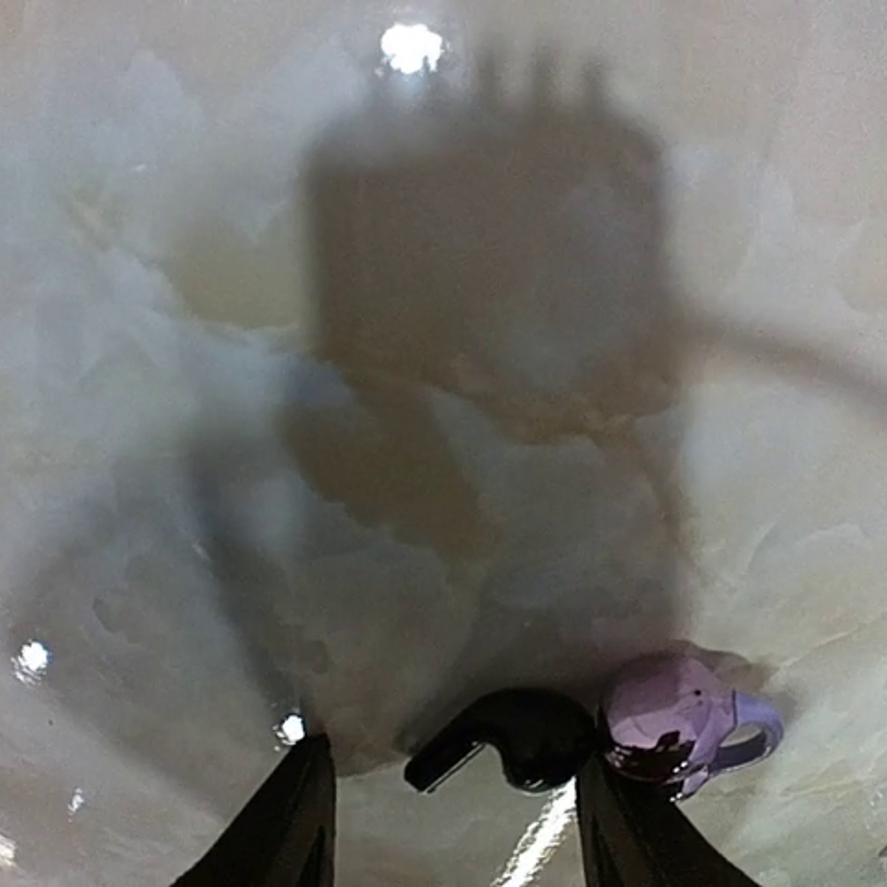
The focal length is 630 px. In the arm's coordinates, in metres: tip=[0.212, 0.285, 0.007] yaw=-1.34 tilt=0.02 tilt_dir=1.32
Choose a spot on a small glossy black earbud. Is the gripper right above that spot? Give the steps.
Small glossy black earbud: pixel (538, 729)
Where the gripper would land: (455, 766)
Gap right in the image ≈ 0.012 m
Gap up in the image ≈ 0.014 m
Image right, in the arm's axes = (cos(yaw), sin(yaw)) = (cos(-1.34), sin(-1.34)) = (0.229, -0.973)
Image up, in the arm's axes = (-sin(yaw), cos(yaw)) = (0.973, 0.229)
Move = gap right × image right + gap up × image up = 0.012 × (0.229, -0.973) + 0.014 × (0.973, 0.229) = (0.016, -0.008) m
Goal = tip + move = (0.212, 0.285) + (0.016, -0.008) = (0.228, 0.277) m
Length of the move = √(0.016² + (-0.008)²) = 0.018 m
Lined up (within 0.02 m)? 0.018 < 0.02, so yes
